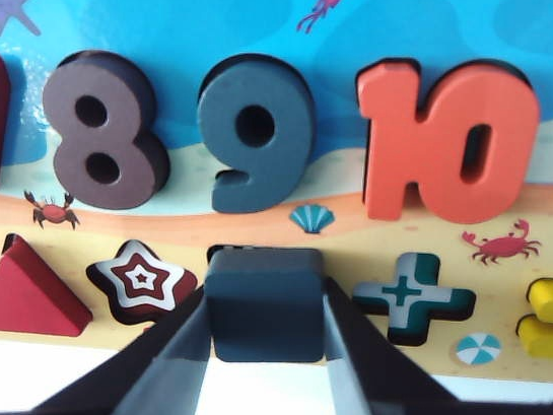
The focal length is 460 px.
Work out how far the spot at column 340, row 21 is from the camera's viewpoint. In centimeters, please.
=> 10.8 cm
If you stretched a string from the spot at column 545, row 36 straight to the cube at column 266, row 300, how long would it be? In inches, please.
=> 3.6 in
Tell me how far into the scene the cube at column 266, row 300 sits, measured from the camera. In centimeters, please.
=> 12.1 cm
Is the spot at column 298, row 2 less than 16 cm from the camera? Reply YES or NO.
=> YES
